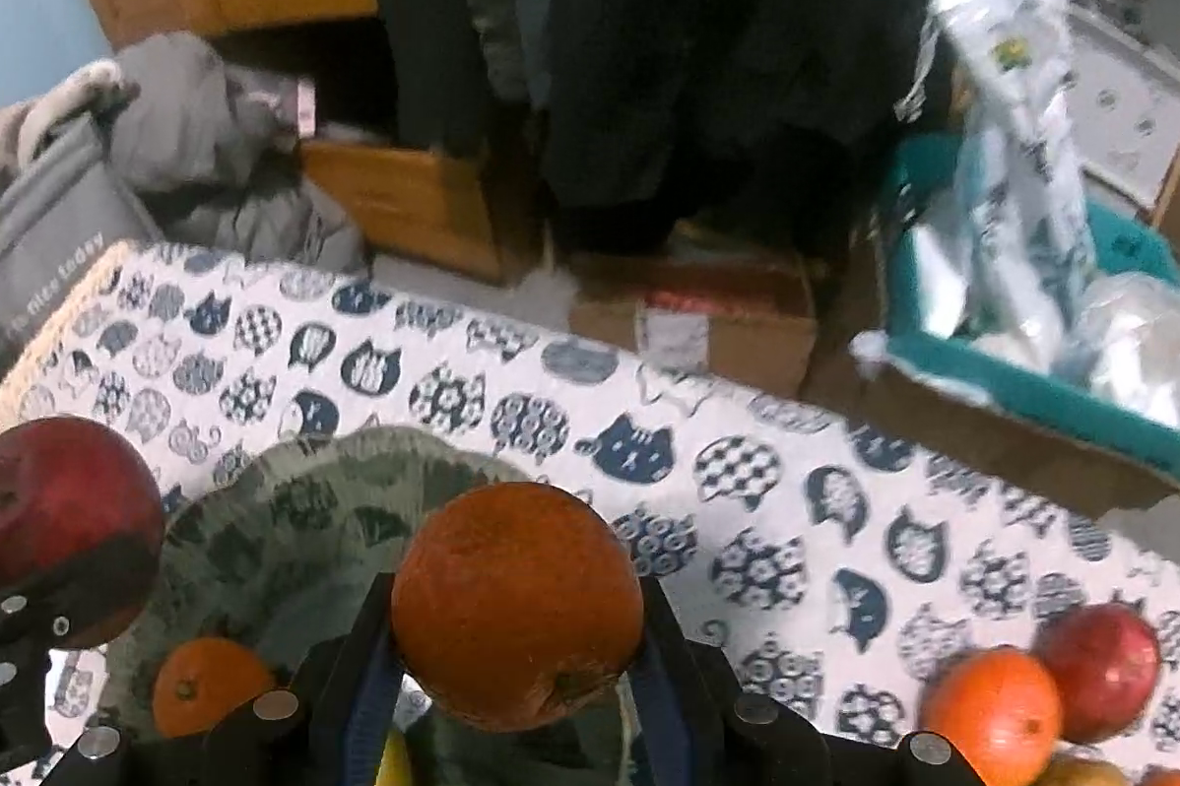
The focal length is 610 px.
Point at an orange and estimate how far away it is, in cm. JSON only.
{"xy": [514, 608], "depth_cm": 9.1}
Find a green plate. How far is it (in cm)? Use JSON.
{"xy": [302, 494], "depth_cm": 31.7}
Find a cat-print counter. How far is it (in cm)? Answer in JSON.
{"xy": [836, 494], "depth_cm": 24.3}
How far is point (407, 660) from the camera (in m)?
0.100
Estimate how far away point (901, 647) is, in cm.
21.8
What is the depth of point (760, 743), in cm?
6.7
